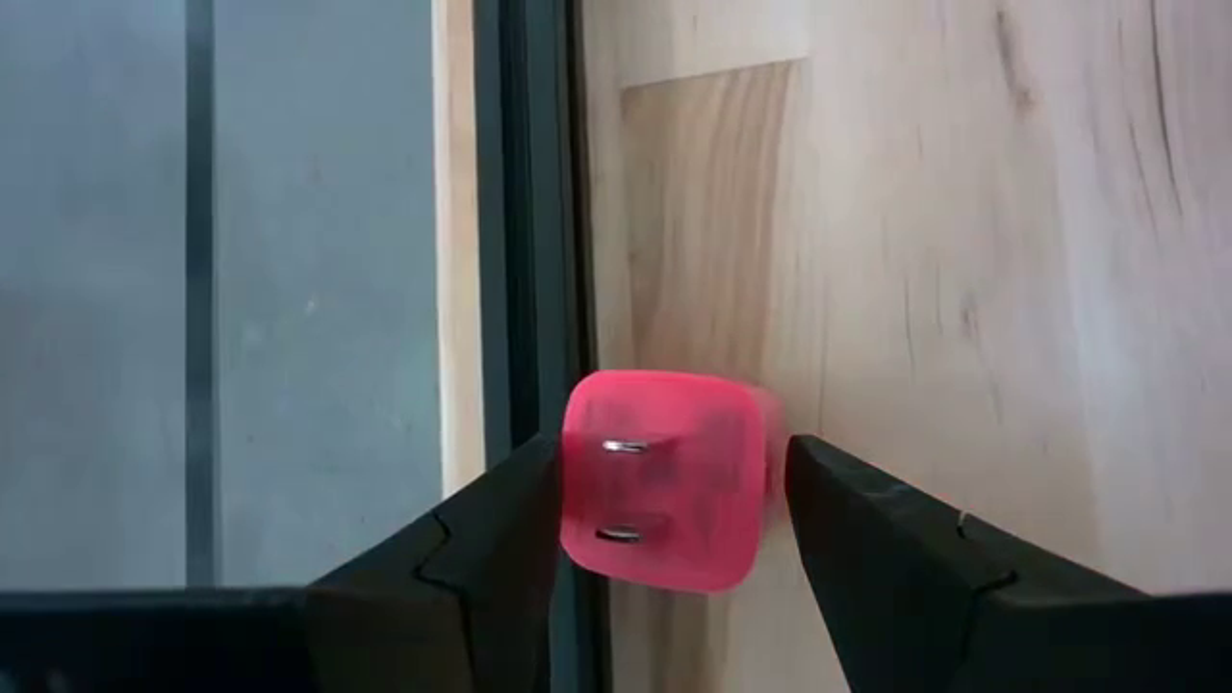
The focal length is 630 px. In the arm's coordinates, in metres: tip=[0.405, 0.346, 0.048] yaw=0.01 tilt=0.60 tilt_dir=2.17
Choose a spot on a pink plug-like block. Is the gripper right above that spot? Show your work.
Pink plug-like block: at (665, 484)
Spot straight below the gripper: (679, 461)
Offset right in the image ≈ 0.003 m
Offset up in the image ≈ -0.003 m
Image right, in the arm's axes = (cos(yaw), sin(yaw)) = (cos(0.01), sin(0.01)) = (1.000, 0.010)
Image up, in the arm's axes = (-sin(yaw), cos(yaw)) = (-0.010, 1.000)
Move = offset right * image right + offset up * image up = 0.003 * (1.000, 0.010) + (-0.003) * (-0.010, 1.000) = (0.003, -0.003) m
Goal = tip + move = (0.405, 0.346) + (0.003, -0.003) = (0.408, 0.343) m
Distance to move = sqrt(0.003^2 + (-0.003)^2) = 0.004 m
Lined up (within 0.02 m)? 0.004 < 0.02, so yes
